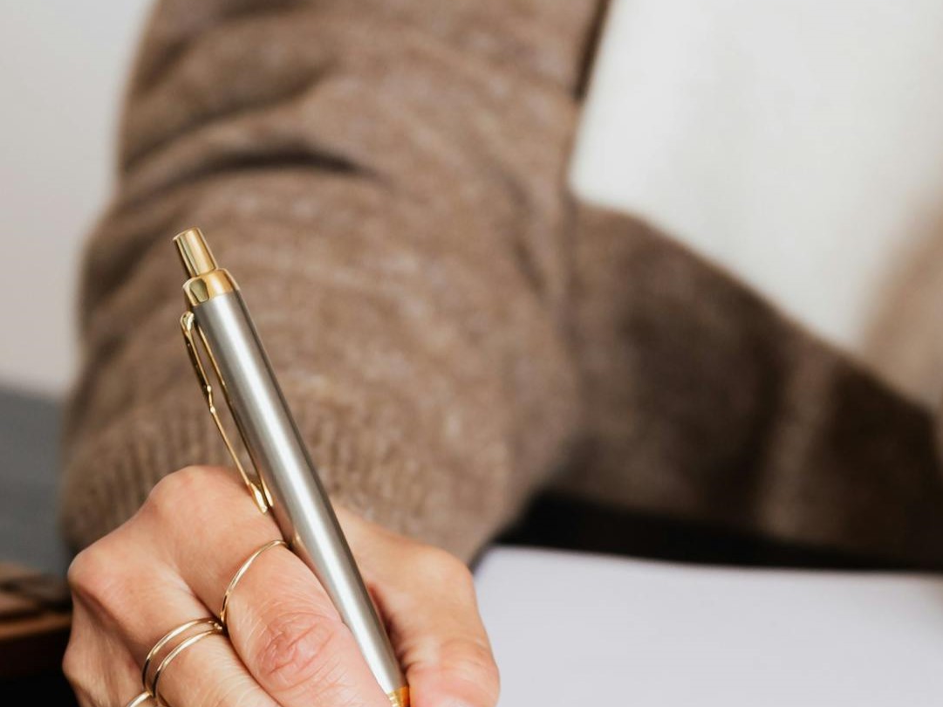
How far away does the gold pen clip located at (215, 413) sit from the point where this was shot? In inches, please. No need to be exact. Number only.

21

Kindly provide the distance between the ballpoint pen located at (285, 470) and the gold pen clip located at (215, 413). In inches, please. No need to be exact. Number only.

1

